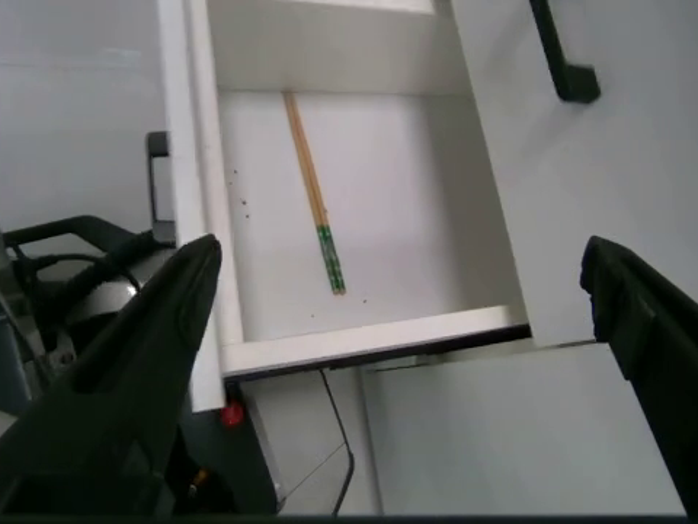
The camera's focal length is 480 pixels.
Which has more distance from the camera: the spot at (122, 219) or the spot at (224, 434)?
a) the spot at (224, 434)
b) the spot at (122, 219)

b) the spot at (122, 219)

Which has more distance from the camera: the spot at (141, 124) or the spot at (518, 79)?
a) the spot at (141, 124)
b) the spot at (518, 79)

a) the spot at (141, 124)

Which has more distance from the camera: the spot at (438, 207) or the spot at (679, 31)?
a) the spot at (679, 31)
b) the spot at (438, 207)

b) the spot at (438, 207)

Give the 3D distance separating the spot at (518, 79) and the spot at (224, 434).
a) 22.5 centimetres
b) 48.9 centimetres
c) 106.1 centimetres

b) 48.9 centimetres

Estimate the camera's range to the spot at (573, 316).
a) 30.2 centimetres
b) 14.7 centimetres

a) 30.2 centimetres

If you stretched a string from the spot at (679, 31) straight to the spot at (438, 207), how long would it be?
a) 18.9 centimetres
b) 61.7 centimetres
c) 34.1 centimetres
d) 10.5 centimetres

c) 34.1 centimetres

